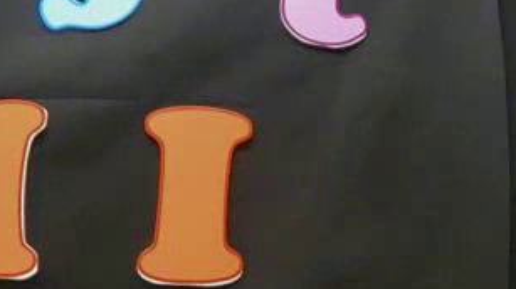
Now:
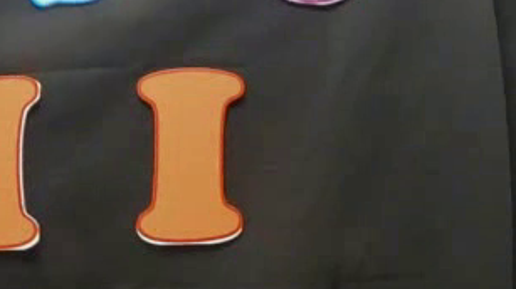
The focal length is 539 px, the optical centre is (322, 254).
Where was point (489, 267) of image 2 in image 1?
out of view
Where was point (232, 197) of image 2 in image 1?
[234, 241]
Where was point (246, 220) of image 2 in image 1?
[246, 265]
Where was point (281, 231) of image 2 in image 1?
[281, 276]
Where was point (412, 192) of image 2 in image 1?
[412, 241]
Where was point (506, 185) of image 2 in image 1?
[504, 237]
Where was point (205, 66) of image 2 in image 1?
[215, 105]
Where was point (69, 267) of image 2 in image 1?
out of view
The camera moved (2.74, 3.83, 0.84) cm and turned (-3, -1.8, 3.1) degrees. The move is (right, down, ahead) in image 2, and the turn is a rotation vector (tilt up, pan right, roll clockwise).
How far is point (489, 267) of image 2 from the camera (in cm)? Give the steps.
Same point in image 1: out of view, so can't triangulate
Estimated depth ≈ 92.5 cm
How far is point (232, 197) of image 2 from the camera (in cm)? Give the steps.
Same point in image 1: (234, 241)
Lens distortion: too large to triangulate
Estimated depth ≈ 85.6 cm
